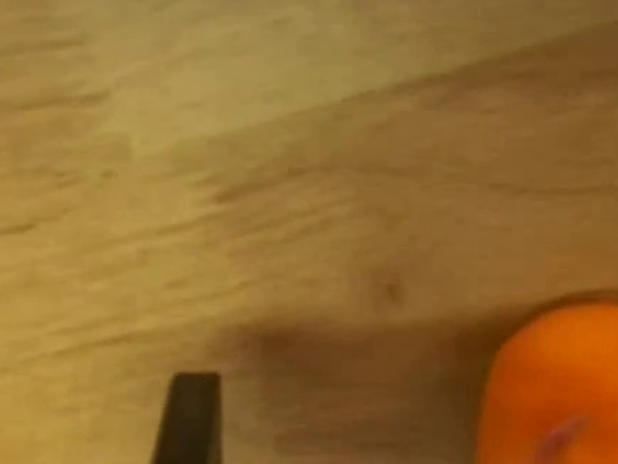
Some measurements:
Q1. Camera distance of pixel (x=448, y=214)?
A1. 0.164 m

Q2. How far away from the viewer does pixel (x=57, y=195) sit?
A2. 0.173 m

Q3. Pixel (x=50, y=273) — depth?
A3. 0.178 m

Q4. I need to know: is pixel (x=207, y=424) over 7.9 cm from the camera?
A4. yep

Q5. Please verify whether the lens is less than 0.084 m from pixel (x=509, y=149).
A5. nope

